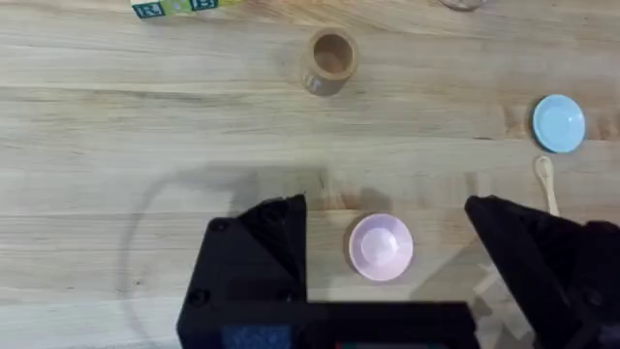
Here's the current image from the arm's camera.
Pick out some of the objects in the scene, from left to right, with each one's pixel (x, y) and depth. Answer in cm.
1. brown cup: [330, 57]; 41.7 cm
2. pink bowl: [381, 247]; 42.7 cm
3. wooden spoon: [542, 165]; 47.6 cm
4. light blue plate: [558, 121]; 48.0 cm

